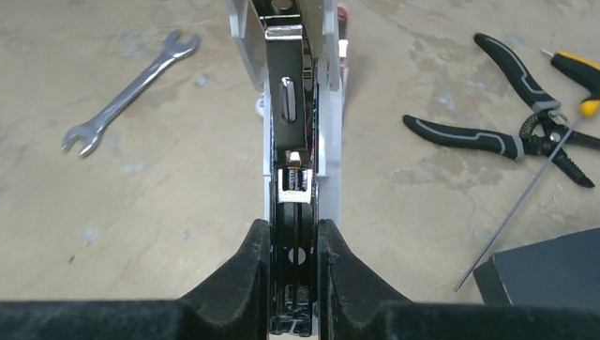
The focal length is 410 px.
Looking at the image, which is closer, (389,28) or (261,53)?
(261,53)

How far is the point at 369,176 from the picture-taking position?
35.2 centimetres

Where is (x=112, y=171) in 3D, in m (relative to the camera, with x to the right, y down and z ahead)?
(-0.173, 0.001, 0.373)

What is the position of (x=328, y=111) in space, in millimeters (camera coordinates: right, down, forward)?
(10, -21, 150)

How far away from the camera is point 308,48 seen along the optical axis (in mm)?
132

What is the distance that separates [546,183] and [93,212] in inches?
15.31

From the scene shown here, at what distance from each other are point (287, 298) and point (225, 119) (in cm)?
27.6

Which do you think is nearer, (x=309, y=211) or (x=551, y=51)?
(x=309, y=211)

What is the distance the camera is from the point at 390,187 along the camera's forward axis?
1.137 ft

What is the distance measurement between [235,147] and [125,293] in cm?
15.4

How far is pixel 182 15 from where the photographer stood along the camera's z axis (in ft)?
1.491

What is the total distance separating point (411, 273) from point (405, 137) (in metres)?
0.122

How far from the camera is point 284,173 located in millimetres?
141

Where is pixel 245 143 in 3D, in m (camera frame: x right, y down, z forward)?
(-0.050, -0.024, 0.376)

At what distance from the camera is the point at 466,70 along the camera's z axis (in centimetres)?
39.3

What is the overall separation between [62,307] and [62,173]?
39.7cm

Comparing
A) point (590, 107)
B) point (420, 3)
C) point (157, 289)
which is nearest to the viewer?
point (157, 289)

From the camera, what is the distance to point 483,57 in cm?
40.0

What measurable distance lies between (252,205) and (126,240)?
111 mm

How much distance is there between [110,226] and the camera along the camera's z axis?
1.145 ft

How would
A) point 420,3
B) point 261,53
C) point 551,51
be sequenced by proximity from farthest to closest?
point 420,3
point 551,51
point 261,53

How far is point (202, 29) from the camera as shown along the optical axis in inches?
17.43

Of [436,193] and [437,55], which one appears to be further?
[437,55]
